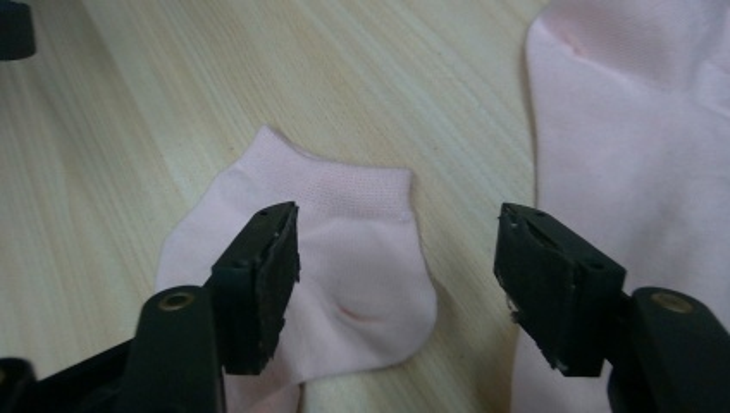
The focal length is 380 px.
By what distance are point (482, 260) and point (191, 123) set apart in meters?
0.127

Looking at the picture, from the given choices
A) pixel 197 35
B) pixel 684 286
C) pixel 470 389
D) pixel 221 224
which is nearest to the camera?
pixel 684 286

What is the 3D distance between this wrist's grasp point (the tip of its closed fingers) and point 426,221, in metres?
0.023

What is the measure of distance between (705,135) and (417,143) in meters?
0.089

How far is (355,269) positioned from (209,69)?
0.106 meters

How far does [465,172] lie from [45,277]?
0.554 ft

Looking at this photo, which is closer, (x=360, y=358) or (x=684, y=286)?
(x=684, y=286)

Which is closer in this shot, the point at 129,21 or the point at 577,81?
the point at 577,81

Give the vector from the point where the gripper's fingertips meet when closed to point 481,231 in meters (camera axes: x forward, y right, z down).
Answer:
(0.016, 0.031, 0.002)

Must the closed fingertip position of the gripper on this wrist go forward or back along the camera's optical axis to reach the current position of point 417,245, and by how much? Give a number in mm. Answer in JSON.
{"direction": "forward", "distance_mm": 18}

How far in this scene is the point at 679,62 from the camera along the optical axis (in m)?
0.118

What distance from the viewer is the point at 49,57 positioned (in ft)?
0.572

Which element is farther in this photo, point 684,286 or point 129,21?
point 129,21

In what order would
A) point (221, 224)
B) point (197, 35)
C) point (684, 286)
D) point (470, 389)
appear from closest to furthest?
point (684, 286)
point (470, 389)
point (221, 224)
point (197, 35)

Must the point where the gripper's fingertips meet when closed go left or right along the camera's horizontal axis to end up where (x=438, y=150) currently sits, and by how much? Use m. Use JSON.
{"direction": "right", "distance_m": 0.018}

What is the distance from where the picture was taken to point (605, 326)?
6.7 centimetres

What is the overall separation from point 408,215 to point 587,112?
0.239 feet

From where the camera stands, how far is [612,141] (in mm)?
127

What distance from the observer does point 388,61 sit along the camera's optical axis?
0.148 meters

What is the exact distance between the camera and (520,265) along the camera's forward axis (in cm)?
8.2

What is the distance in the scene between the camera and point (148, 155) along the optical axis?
154mm

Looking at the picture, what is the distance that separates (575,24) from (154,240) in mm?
175

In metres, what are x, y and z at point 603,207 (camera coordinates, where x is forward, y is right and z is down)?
(0.124, 0.080, 0.000)

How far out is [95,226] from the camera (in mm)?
150

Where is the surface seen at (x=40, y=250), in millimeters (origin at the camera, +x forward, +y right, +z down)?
(151, -132, 18)

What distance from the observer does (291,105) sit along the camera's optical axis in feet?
0.492

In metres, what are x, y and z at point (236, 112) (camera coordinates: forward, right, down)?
(0.153, -0.052, -0.038)
